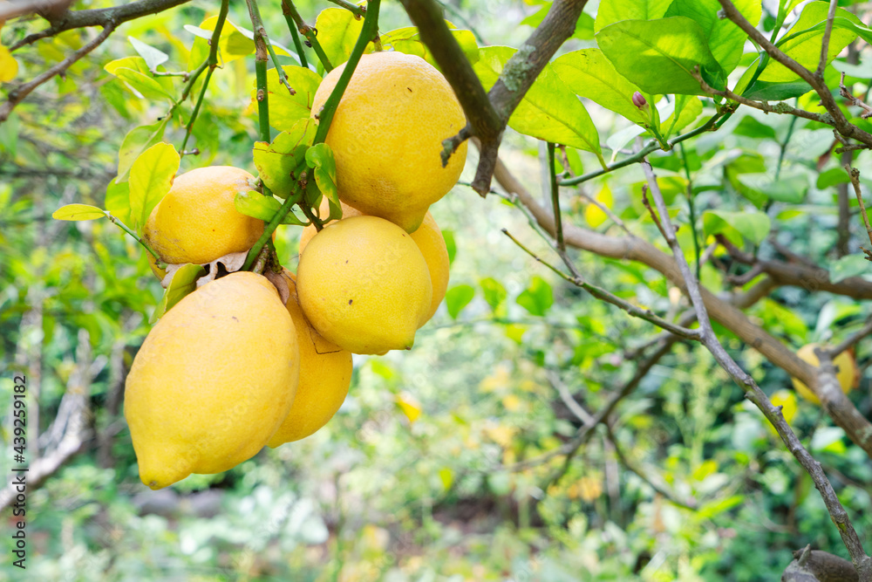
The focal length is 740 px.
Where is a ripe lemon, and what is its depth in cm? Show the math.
Position in the image: (211, 380)
Edge pixels: (148, 486), (270, 284)
Size in pixels = √((270 − 148)² + (486 − 284)²) = 236 px
Physical size ≈ 9.2 cm
Distance from the camera = focal length × physical size ÷ size in pixels = 740 × 9.2 ÷ 236 = 28.8 cm
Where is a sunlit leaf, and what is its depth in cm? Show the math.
Position in the image: (151, 181)
Edge pixels: (132, 228), (166, 143)
Size in pixels = √((166 − 132)² + (228 − 143)²) = 92 px
Physical size ≈ 4.1 cm
Distance from the camera = focal length × physical size ÷ size in pixels = 740 × 4.1 ÷ 92 = 33.0 cm
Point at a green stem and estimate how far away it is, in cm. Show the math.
Position in the image: (641, 154)
Edge pixels: (561, 185), (719, 115)
Size in pixels = √((719 − 561)² + (185 − 115)²) = 173 px
Physical size ≈ 8.4 cm
Distance from the camera = focal length × physical size ÷ size in pixels = 740 × 8.4 ÷ 173 = 35.9 cm
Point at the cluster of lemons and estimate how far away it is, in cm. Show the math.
Position in the image: (334, 290)
Edge pixels: (146, 482), (449, 87)
Size in pixels = √((449 − 146)² + (482 − 87)²) = 498 px
Physical size ≈ 20.9 cm
Distance from the camera = focal length × physical size ÷ size in pixels = 740 × 20.9 ÷ 498 = 31.1 cm
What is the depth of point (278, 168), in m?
0.312
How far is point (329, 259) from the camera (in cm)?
30.8
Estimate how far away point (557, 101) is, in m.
0.352
